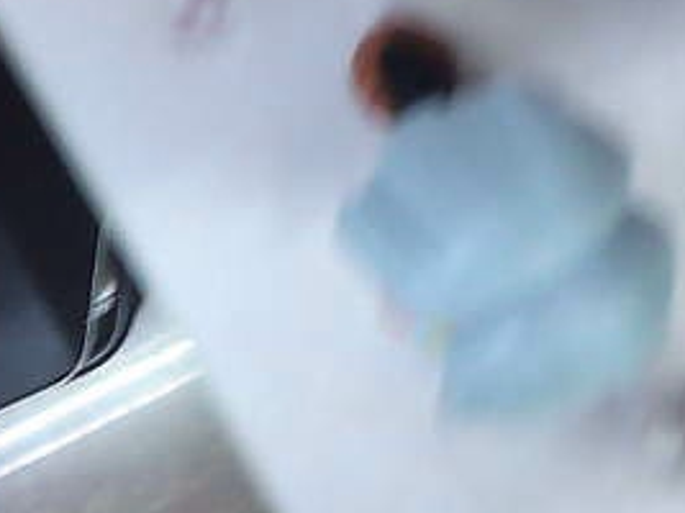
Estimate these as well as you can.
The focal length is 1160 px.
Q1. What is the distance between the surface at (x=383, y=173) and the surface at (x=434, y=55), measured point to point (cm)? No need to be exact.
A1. 4 cm

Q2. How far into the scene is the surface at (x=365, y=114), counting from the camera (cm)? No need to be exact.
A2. 18 cm

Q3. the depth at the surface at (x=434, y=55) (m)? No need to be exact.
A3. 0.17 m

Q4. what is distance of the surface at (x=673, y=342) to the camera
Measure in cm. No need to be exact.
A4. 20 cm

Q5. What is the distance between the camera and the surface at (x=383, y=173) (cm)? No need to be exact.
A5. 13 cm

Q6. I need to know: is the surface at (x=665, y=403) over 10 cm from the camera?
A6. yes

